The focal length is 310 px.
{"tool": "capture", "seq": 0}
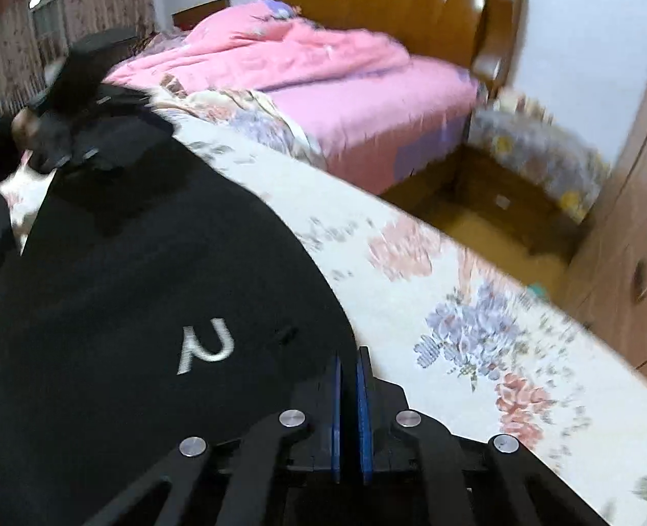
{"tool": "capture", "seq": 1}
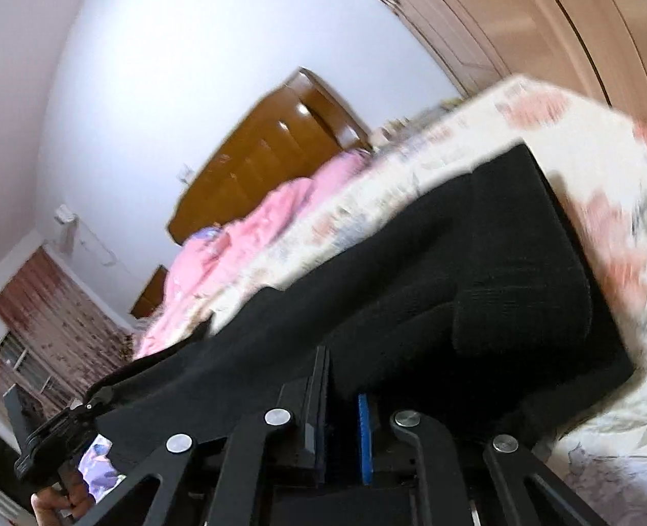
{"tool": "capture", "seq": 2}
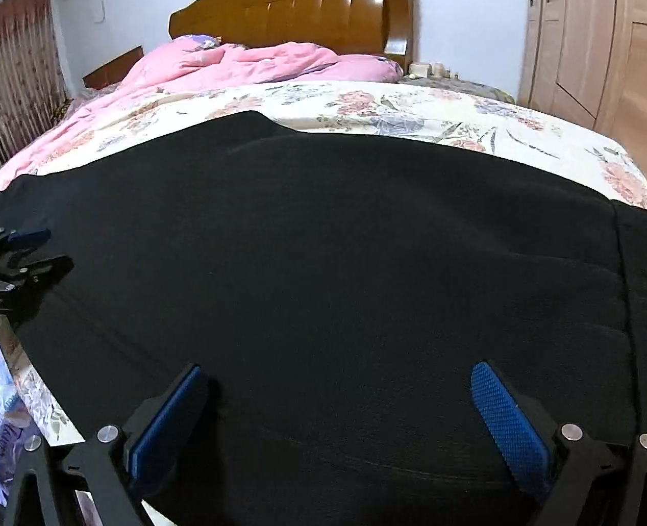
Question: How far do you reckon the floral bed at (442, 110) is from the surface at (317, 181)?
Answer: 25.2 cm

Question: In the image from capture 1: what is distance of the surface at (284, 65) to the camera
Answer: 164.2 cm

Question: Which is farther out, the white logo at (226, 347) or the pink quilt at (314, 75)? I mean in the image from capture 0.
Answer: the pink quilt

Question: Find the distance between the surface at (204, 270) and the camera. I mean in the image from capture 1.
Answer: 163.8 cm

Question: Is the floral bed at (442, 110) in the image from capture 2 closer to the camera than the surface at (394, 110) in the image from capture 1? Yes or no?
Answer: yes

